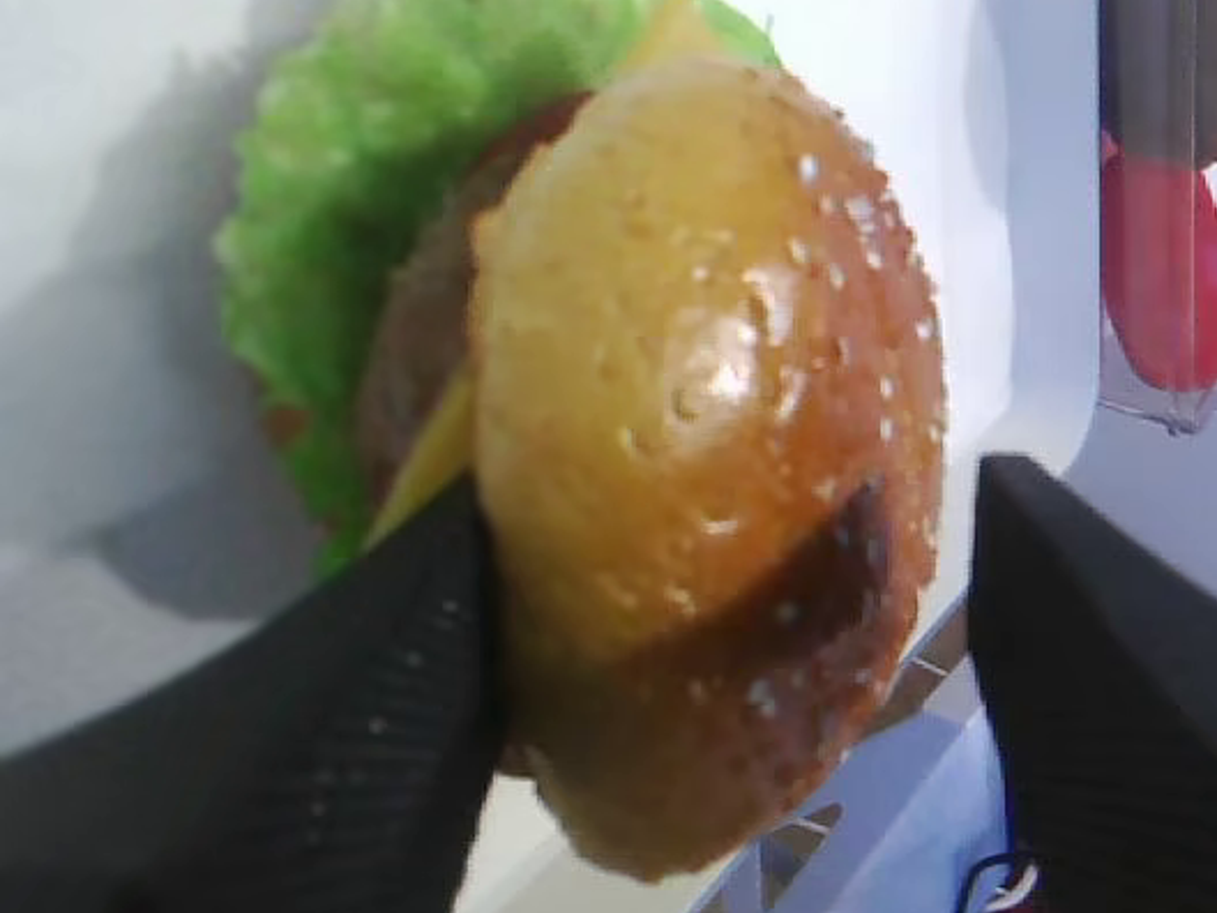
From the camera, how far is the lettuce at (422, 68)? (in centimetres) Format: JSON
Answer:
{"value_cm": 14.1}
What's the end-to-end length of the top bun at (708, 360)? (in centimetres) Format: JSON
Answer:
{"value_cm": 8.1}
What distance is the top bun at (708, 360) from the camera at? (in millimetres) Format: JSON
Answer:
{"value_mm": 102}
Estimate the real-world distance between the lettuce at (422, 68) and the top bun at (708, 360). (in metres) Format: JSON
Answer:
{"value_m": 0.064}
